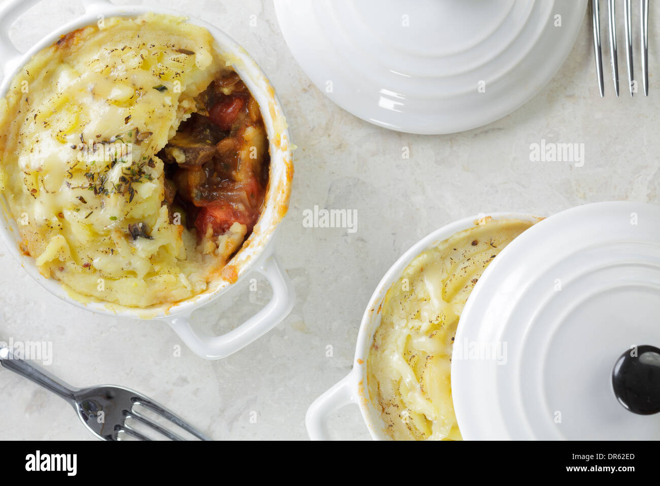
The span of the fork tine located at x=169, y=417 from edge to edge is 0.003 m.
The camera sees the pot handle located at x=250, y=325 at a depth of 0.315 m.
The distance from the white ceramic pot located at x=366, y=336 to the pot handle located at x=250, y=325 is 0.044 m.
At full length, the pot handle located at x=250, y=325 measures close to 0.043 m.
